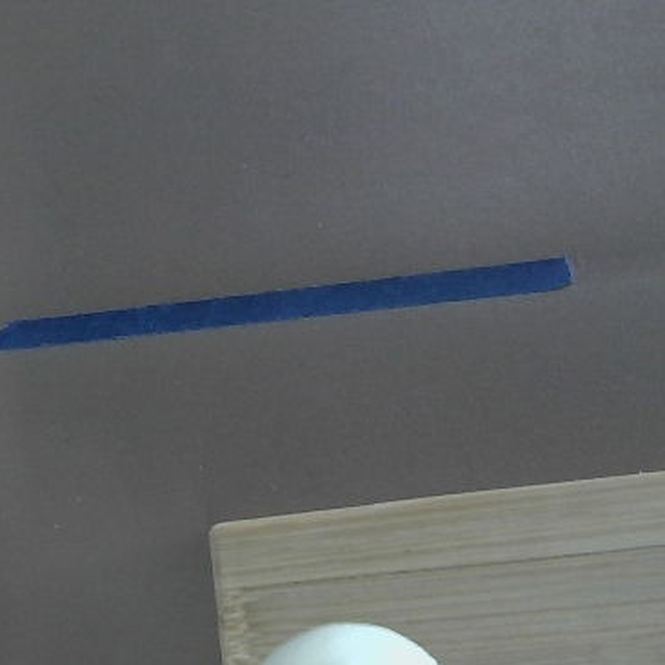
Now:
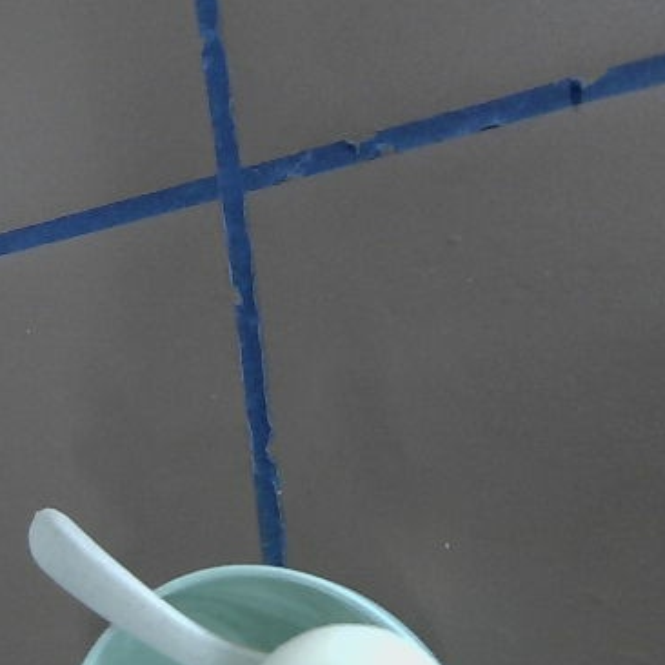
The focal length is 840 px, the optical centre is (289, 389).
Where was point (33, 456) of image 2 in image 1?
out of view
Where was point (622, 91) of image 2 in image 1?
[16, 348]
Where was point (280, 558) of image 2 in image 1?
out of view
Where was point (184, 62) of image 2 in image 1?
out of view
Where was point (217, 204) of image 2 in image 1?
out of view
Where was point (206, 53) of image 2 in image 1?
out of view
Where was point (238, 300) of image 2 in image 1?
out of view
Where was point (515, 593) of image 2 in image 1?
out of view
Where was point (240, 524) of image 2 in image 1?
out of view
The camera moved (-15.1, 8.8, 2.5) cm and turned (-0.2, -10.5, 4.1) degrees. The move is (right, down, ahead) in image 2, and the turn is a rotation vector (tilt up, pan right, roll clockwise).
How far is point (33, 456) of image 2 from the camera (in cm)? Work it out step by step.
Match in image 1: out of view, so can't triangulate
Depth ≈ 34.5 cm
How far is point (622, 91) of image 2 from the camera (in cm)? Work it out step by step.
Match in image 1: (16, 348)
Lens distortion: small
With the camera's turn undone = (16, 348) rotated by (0.2, 10.5, -4.1) degrees = (176, 360)
Disparity in x = 176 − 622 = -446 px
Pixels from centre = 176 − 289 = -113 px
Depth = (focal length × move right − pixels from centre × move ahead) ÷ disparity = (840 × (-15.1) − (-113) × 2.5) ÷ (-446) = (-12684 − (-282.5)) ÷ (-446) = -12401.5 ÷ (-446) = 27.8 cm
